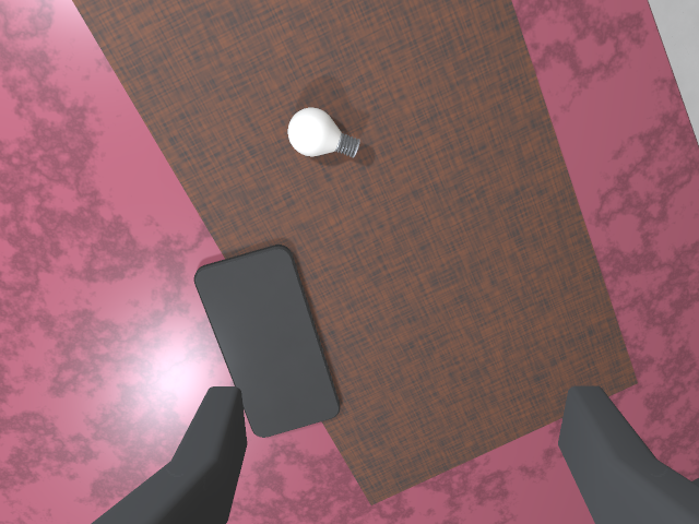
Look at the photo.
- The phone seen at (269, 340) and the bulb seen at (319, 134): which of them is farther from the lens?
= phone
- Report the point-to-point distance between the phone seen at (269, 340) and the spot at pixel (472, 31). In cm, please. Digits only.
= 26.6
- Could you check which is nearer to the camera, the spot at pixel (547, 448) or the spot at pixel (341, 130)?
= spot at pixel (341, 130)
